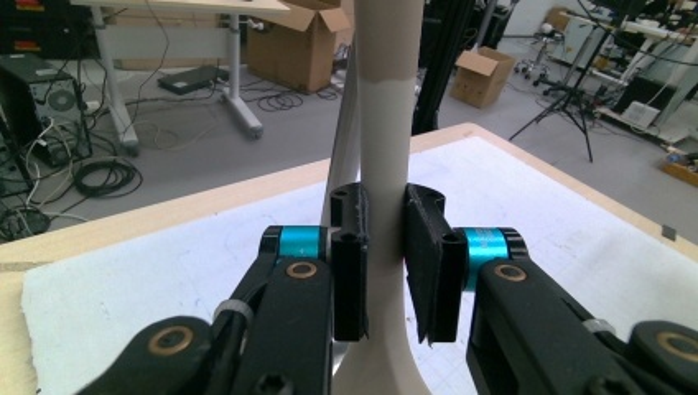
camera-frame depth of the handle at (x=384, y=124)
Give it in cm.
9.4 centimetres.
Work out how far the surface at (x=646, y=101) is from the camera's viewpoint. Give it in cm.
301.8 centimetres.
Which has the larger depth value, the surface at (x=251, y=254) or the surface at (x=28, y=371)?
The surface at (x=251, y=254).
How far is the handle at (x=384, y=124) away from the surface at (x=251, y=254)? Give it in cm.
35.2 centimetres.
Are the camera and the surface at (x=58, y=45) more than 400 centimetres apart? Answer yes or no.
No.
